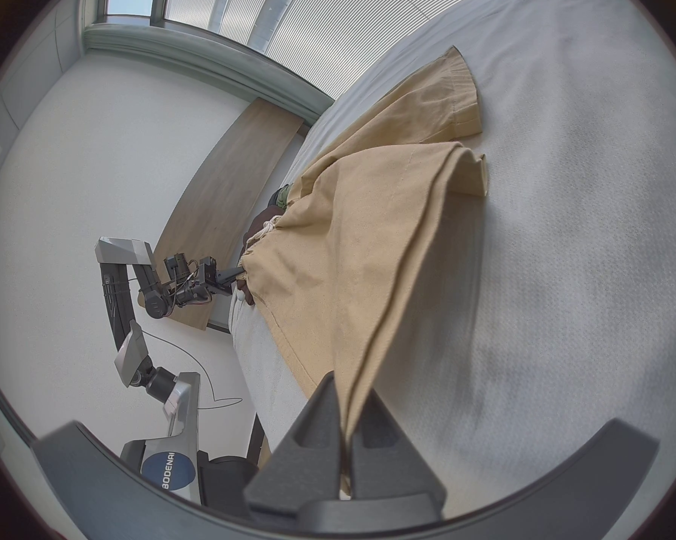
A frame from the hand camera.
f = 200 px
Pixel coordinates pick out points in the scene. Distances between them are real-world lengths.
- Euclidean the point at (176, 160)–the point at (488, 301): 1427 millimeters
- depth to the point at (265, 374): 290 millimeters
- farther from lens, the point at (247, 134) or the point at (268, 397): The point at (247, 134)
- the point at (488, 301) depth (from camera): 83 millimeters
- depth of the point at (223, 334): 920 millimeters
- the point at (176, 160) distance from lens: 843 millimeters
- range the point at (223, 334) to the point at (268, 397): 848 millimeters
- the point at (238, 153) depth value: 994 millimeters
